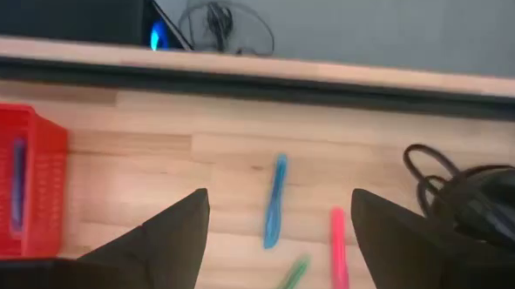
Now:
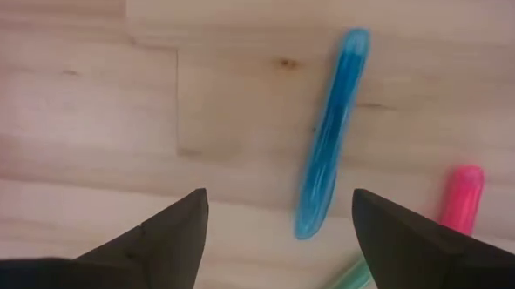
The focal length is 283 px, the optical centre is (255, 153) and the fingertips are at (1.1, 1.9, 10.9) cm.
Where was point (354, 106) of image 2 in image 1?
[285, 184]
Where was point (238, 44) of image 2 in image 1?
[236, 159]
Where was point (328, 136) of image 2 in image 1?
[275, 197]
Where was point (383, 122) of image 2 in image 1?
[300, 191]
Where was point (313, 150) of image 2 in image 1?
[268, 204]
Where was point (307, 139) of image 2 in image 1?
[266, 200]
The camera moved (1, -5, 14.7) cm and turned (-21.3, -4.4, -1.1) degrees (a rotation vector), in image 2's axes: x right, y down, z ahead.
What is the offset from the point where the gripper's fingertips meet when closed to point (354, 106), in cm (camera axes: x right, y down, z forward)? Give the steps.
In image 1: (285, 184)
Lens distortion: small
Corrected for the turn = (285, 184) rotated by (21.3, 4.4, 1.1) degrees = (309, 77)
Parallax in x = 309 - 354 = -45 px
Pixels from centre = 309 - 255 = 54 px
Depth = (focal length * move right - pixels from centre * move ahead) / parallax = (283 * 1 - 54 * 14.7) / (-45) = (283 - 793.8) / (-45) = -510.8 / (-45) = 11.4 cm
Right of the camera = (x - centre x) * depth / focal length = (354 - 255) * 11.4 / 283 = 4.0 cm
Down from the camera = (y - centre y) * depth / focal length = (106 - 153) * 11.4 / 283 = -1.9 cm
From the fingertips = (right, down, depth) - fingertips = (4.0, -1.9, 11.4) - (1.1, 1.9, 10.9) = (2.9, -3.8, 0.5) cm
Is that point where the fingertips would close? no
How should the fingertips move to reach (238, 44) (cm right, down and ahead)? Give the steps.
In image 1: (236, 159)
Lens distortion: small, but the parallax is too slight for a reliable depth
Depth by eye ≈ 10.9 cm
Right of the camera = (x - centre x) * depth / focal length = (238 - 255) * 10.9 / 283 = -0.7 cm
Down from the camera = (y - centre y) * depth / focal length = (44 - 153) * 10.9 / 283 = -4.2 cm
From the fingertips = (right, down, depth) - fingertips = (-0.7, -4.2, 10.9) - (1.1, 1.9, 10.9) = (-1.8, -6.1, 0.0) cm
Is that point where the fingertips would close? no
